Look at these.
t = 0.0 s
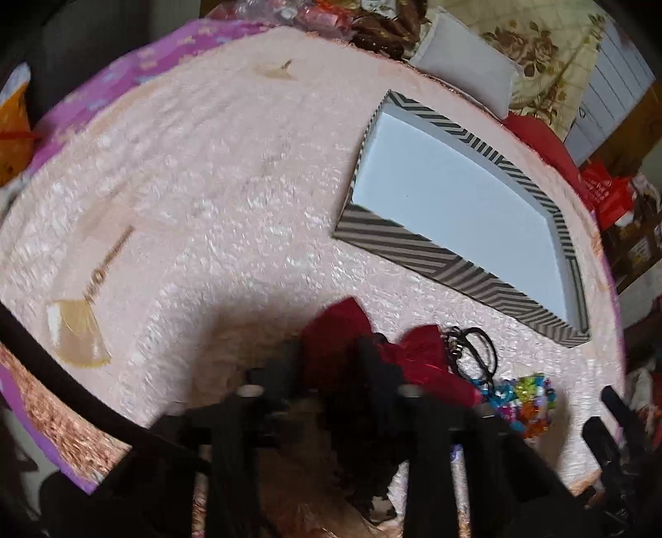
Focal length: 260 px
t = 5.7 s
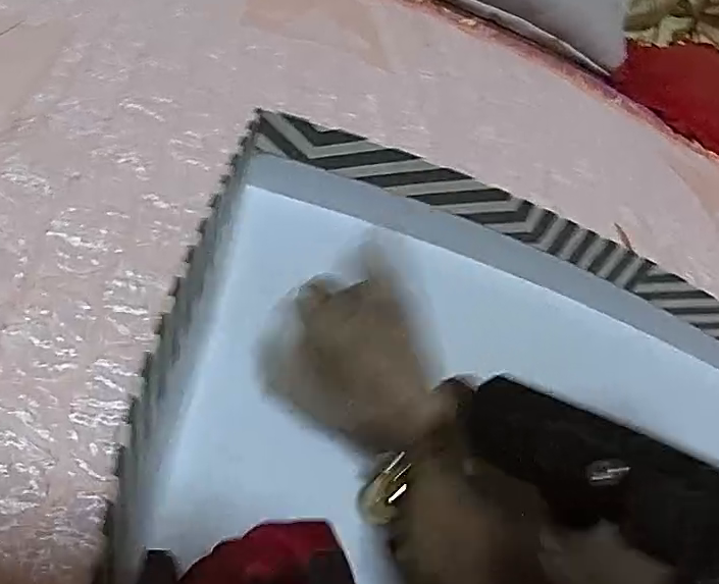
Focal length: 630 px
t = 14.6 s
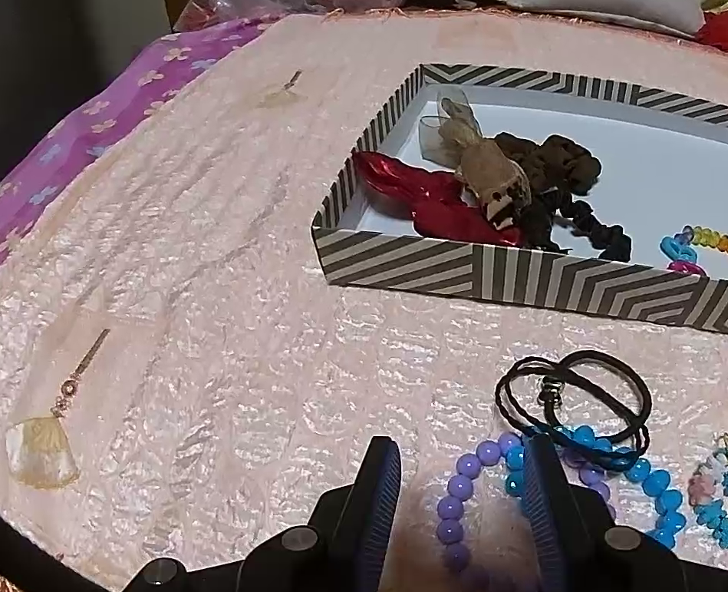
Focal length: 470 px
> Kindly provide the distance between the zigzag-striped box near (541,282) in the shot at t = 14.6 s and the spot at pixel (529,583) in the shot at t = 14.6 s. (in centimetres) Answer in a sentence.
The distance from the zigzag-striped box near (541,282) in the shot at t = 14.6 s to the spot at pixel (529,583) in the shot at t = 14.6 s is 12.8 cm.
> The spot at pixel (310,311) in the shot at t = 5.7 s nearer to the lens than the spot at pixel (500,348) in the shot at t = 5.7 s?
yes
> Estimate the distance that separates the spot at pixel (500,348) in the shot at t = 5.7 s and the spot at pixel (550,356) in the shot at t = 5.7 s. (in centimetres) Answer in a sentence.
The vector from the spot at pixel (500,348) in the shot at t = 5.7 s to the spot at pixel (550,356) in the shot at t = 5.7 s has a length of 2.5 cm.
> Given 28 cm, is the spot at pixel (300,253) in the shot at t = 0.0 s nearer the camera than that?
yes
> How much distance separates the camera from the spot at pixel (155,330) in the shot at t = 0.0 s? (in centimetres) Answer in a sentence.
The distance from the camera to the spot at pixel (155,330) in the shot at t = 0.0 s is 11.8 cm.
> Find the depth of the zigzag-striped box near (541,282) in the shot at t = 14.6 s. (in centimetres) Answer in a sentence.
Looking through the camera, the zigzag-striped box near (541,282) in the shot at t = 14.6 s is about 20.0 cm away.
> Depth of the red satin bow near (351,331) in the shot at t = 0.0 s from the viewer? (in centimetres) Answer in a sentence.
Measured from the camera, the red satin bow near (351,331) in the shot at t = 0.0 s is 12.0 cm away.
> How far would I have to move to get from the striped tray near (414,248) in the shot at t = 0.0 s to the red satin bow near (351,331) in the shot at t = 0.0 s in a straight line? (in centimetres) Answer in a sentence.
Between the striped tray near (414,248) in the shot at t = 0.0 s and the red satin bow near (351,331) in the shot at t = 0.0 s, the distance is 7.2 cm.
